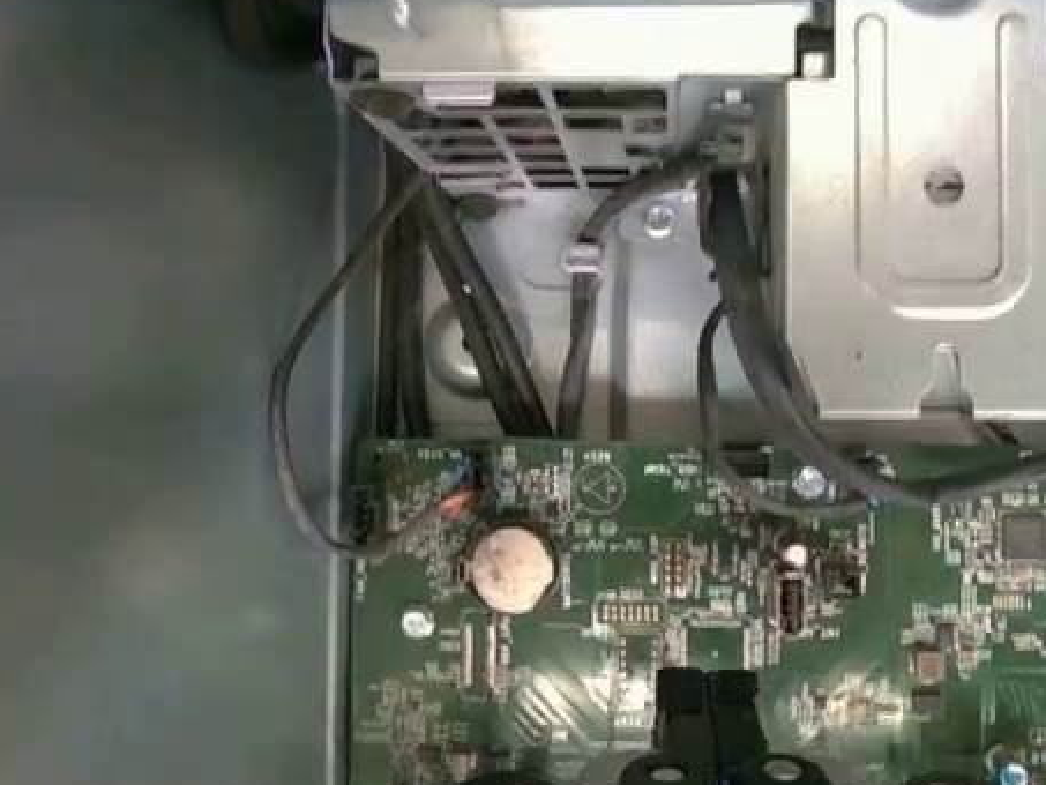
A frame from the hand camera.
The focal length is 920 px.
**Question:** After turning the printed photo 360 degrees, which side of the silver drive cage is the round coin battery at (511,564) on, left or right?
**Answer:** left

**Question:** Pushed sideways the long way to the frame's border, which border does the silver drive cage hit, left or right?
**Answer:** left

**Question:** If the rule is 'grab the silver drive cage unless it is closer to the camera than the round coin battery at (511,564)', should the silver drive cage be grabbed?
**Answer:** no

